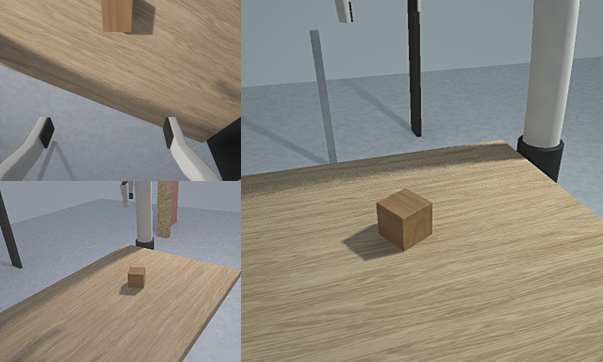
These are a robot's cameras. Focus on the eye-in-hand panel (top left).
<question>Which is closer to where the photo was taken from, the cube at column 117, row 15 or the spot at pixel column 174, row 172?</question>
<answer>The cube at column 117, row 15, it seems.</answer>
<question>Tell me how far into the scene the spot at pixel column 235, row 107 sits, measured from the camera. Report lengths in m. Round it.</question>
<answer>Its depth is about 0.49 m.</answer>
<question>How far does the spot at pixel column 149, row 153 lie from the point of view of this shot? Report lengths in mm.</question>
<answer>2267 mm from the camera.</answer>
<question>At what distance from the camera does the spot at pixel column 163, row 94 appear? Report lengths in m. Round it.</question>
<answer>Approximately 0.47 m.</answer>
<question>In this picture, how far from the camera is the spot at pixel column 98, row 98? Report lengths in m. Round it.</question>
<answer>The depth is 0.49 m.</answer>
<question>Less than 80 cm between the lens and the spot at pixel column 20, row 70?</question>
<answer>yes</answer>
